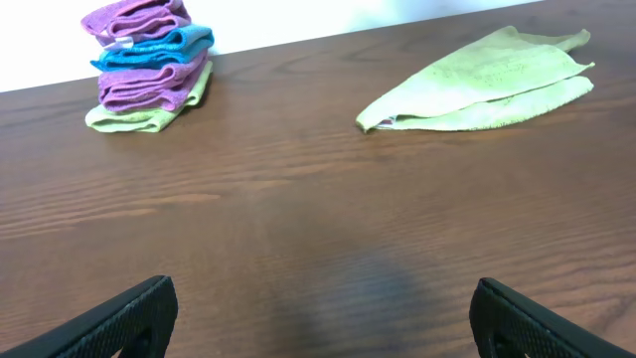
Hit the purple towel located at [133, 89] from its left side, as seen in the image: would it move toward the picture's middle?

Yes

To put the cloth located at [493, 85] dead centre, is aiming the camera a bit more to the left the correct fix?

No

